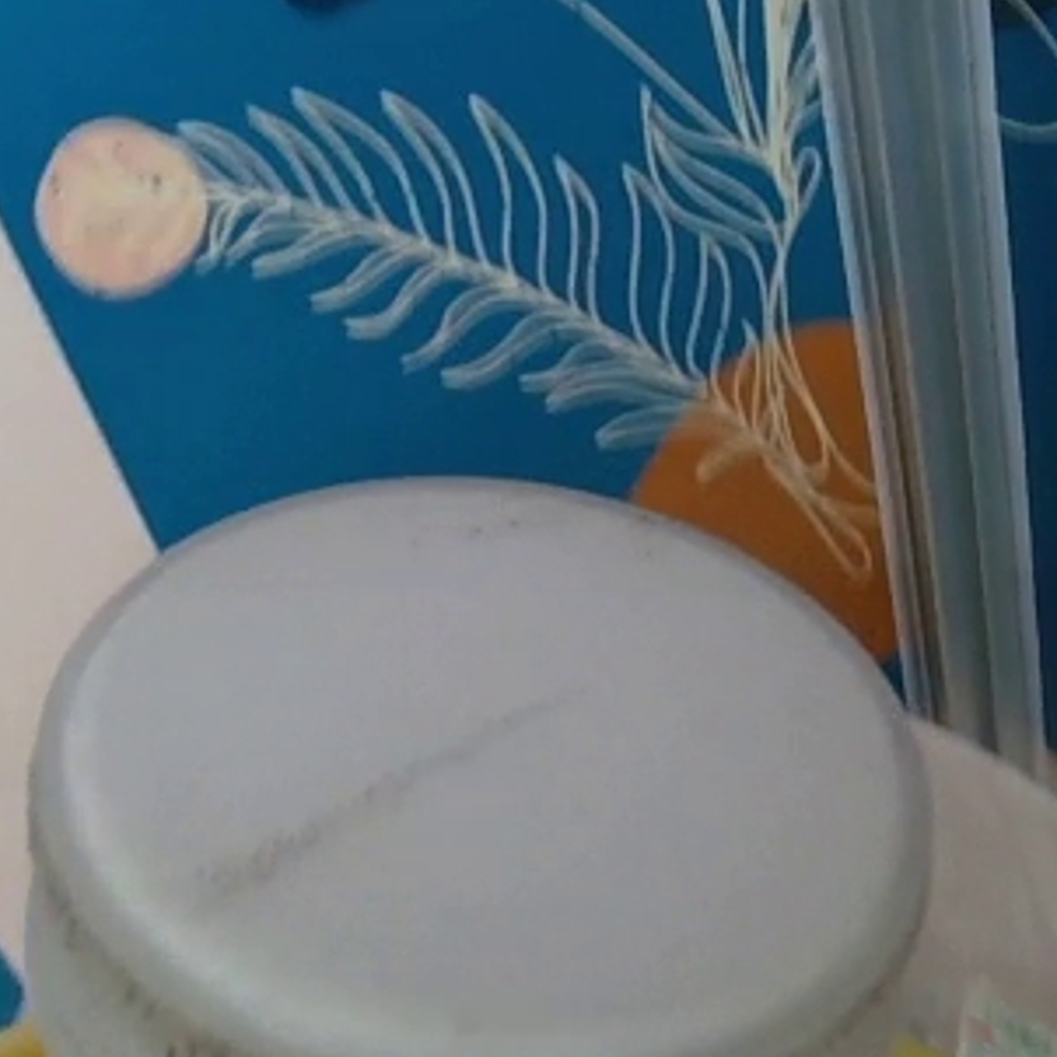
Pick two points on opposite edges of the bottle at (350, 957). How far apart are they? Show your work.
Real size ≈ 3.7 cm
Endpoints: (29, 957), (904, 957)
Size in pixels = 904 - 29 = 875 px
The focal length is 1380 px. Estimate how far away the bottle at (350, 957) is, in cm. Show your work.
Distance from the camera = focal length × real size / size in pixels = 1380 × 3.7 / 875 = 5.8 cm
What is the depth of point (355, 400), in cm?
45.1
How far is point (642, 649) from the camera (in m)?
0.066
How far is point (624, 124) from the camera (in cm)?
42.5
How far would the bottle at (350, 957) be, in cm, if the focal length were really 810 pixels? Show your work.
Distance from the camera = focal length × real size / size in pixels = 810 × 3.7 / 875 = 3.4 cm
